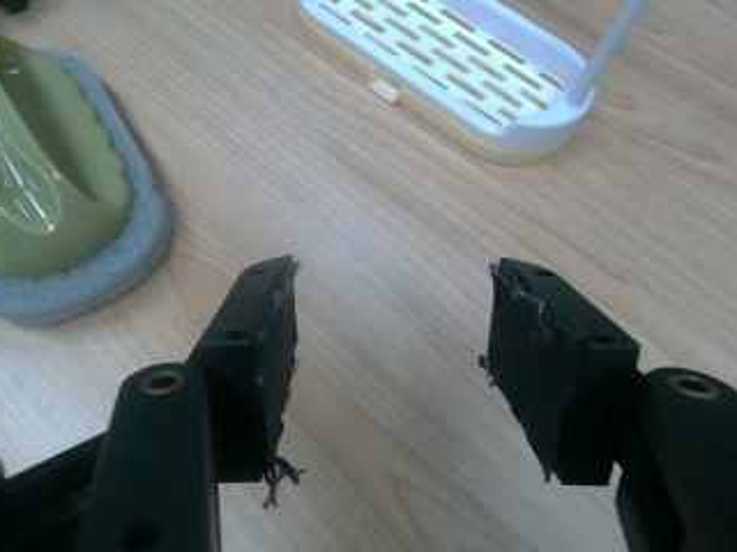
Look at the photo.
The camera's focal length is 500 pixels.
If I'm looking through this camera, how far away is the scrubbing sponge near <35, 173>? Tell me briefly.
About 16.3 cm.

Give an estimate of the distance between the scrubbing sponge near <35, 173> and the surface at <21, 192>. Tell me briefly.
Around 0.8 cm, point to point.

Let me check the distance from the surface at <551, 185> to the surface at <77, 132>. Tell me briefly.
Roughly 20.8 cm.

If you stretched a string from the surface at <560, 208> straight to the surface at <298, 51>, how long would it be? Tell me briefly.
Roughly 15.6 cm.

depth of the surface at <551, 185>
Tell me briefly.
24.1 cm from the camera.

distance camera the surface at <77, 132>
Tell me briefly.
Close to 19.2 cm.

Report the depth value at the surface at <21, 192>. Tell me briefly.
About 16.3 cm.

